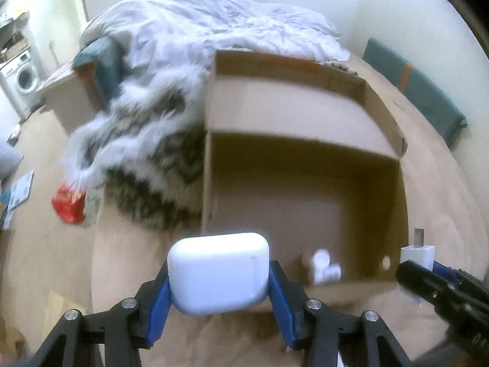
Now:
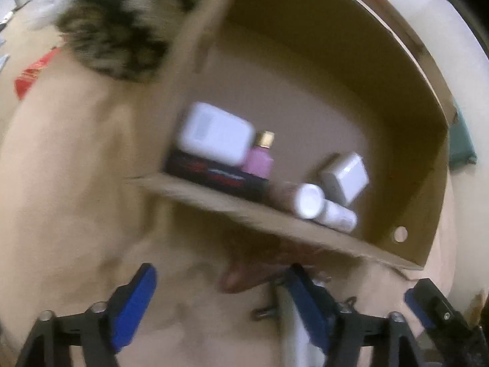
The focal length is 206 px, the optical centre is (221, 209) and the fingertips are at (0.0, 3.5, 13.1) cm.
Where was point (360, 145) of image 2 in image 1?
[333, 212]
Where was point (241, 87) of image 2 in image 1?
[240, 217]
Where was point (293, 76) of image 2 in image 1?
[271, 192]
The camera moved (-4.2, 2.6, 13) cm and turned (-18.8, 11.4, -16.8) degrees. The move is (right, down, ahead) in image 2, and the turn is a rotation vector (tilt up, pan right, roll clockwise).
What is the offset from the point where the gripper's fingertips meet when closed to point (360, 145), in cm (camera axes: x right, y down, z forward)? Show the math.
Same point in image 1: (333, 212)
Lens distortion: too large to triangulate
Estimated depth ≈ 20.1 cm
Right of the camera ≈ 17.0 cm
Down from the camera ≈ -7.8 cm
From the fingertips = (right, down, depth) - fingertips = (17.0, -7.8, 20.1) - (0.0, 3.5, 13.1) = (17.0, -11.3, 7.0) cm
Is that point where the fingertips would close? no
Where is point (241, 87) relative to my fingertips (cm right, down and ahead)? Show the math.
Same point in image 1: (240, 217)
Lens distortion: too large to triangulate
Estimated depth ≈ 16.3 cm
Right of the camera ≈ 1.8 cm
Down from the camera ≈ -11.1 cm
From the fingertips = (right, down, depth) - fingertips = (1.8, -11.1, 16.3) - (0.0, 3.5, 13.1) = (1.8, -14.6, 3.2) cm
Is that point where the fingertips would close? no
